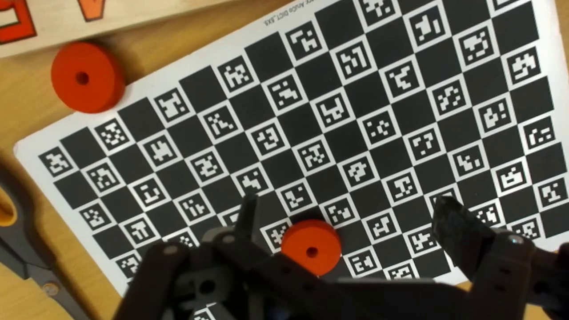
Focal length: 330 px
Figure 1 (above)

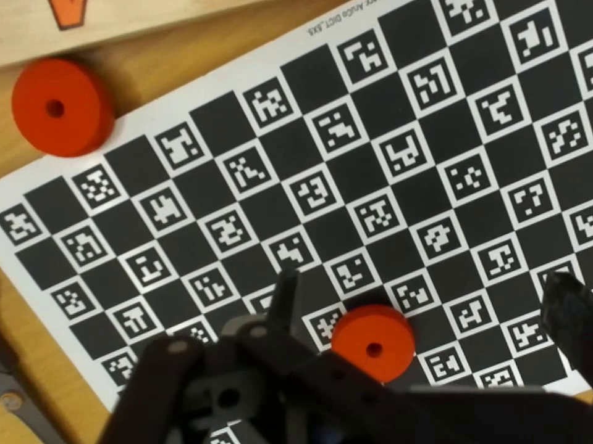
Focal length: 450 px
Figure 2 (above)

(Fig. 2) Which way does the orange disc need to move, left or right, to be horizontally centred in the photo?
right
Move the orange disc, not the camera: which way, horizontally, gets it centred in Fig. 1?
right
